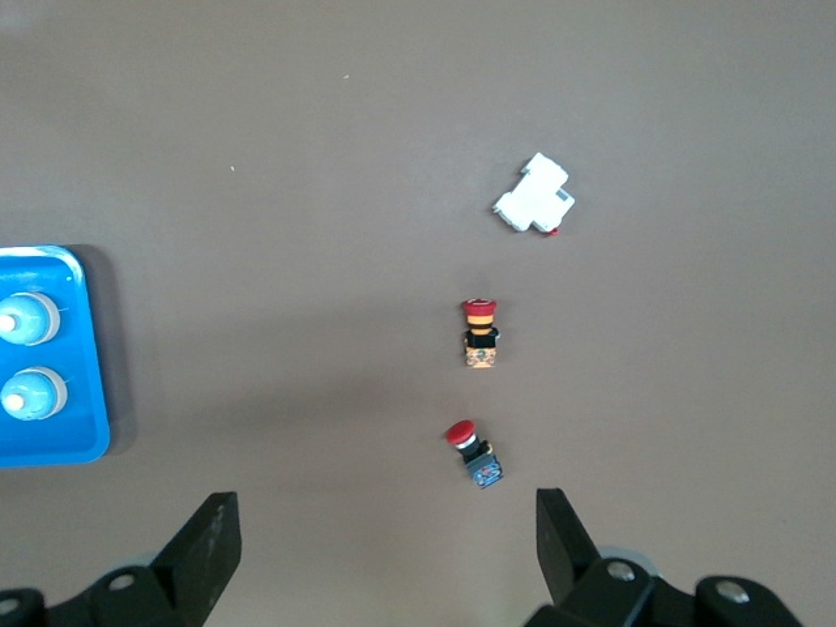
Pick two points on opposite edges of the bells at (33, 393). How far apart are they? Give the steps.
Physical span ≈ 6.2 cm
Endpoints: (33, 367), (33, 419)
Apparent span = 419 − 367 = 52 px
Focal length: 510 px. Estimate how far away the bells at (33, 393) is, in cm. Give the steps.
Distance = focal length × physical span ÷ apparent span = 510 × 6.2 ÷ 52 = 60.8 cm
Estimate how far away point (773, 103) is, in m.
0.565
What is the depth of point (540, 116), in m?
0.571
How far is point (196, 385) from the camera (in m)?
0.625
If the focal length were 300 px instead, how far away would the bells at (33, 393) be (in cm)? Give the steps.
Distance = focal length × physical span ÷ apparent span = 300 × 6.2 ÷ 52 = 35.8 cm
